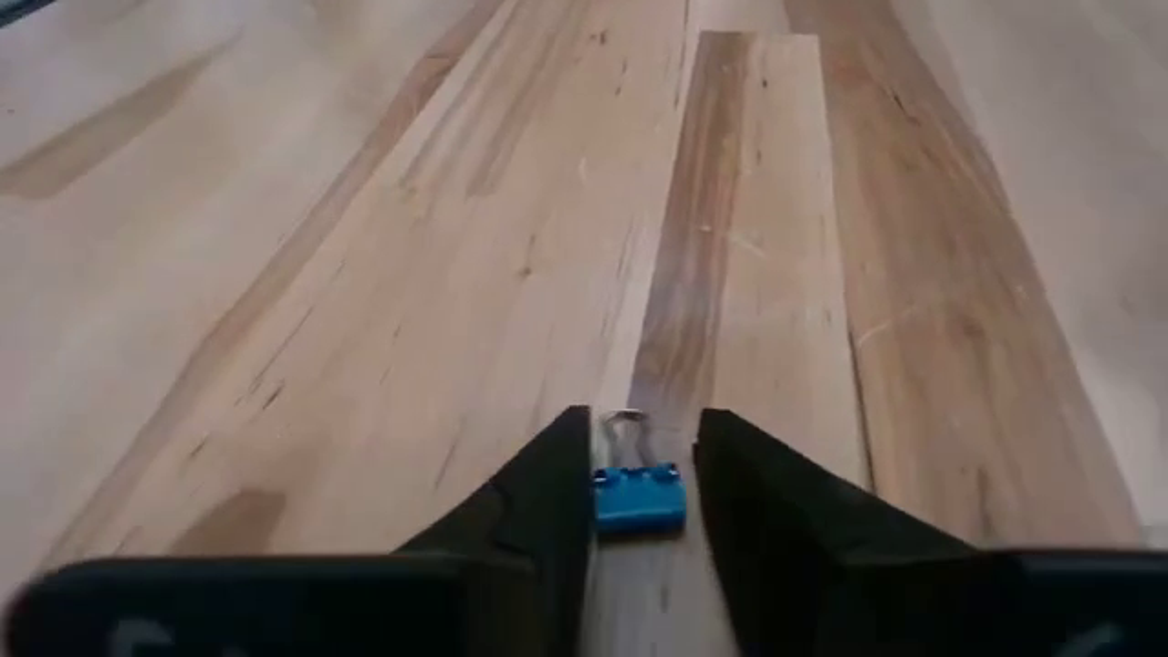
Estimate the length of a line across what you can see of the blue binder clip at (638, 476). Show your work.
Real span ≈ 1.8 cm
Edge pixels: (636, 411), (641, 533)
Span in pixels = sqrt((641 - 636)^2 + (533 - 411)^2) = 122 px
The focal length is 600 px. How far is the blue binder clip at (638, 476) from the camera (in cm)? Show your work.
Depth = focal length * real span / span in pixels = 600 * 1.8 / 122 = 8.9 cm
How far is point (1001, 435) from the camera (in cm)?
8.7
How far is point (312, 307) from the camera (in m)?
0.110
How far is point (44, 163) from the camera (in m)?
0.145
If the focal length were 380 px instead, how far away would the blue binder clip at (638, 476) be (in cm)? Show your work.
Depth = focal length * real span / span in pixels = 380 * 1.8 / 122 = 5.6 cm
